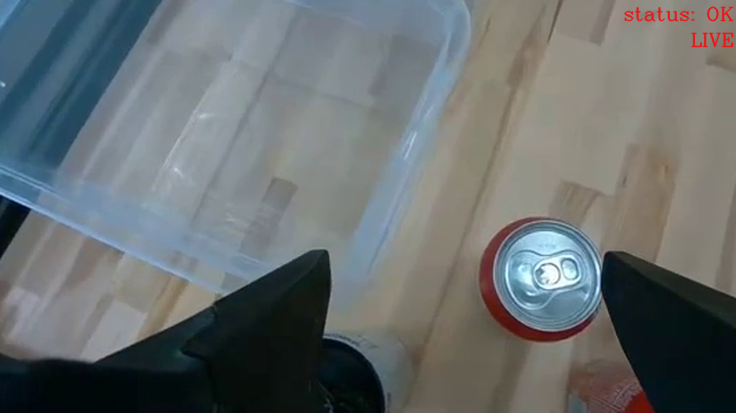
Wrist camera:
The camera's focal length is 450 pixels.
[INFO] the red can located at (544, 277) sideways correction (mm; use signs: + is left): -46
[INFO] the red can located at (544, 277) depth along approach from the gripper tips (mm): 96
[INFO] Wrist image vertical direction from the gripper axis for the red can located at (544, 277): down
